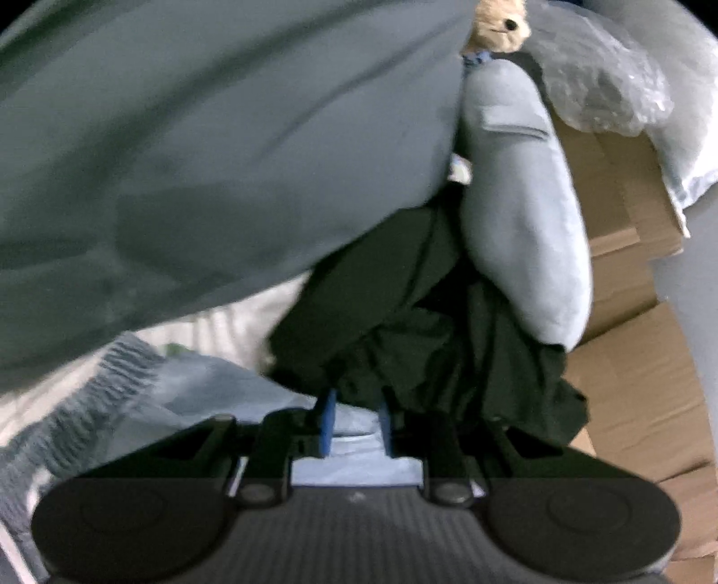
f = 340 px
distance from the pale blue padded cushion located at (x=520, y=210) to the surface at (x=261, y=134) is roughly 173 mm
Depth-wise, of the pale blue padded cushion located at (x=520, y=210) and the crumpled black garment located at (x=430, y=332), the nearer is the pale blue padded cushion.
Of the surface at (x=554, y=154) and the large grey-green cloth located at (x=215, y=148), the shallower in depth is the large grey-green cloth located at (x=215, y=148).
In the depth comparison of the surface at (x=516, y=365) and the surface at (x=213, y=139), the closer one is the surface at (x=213, y=139).
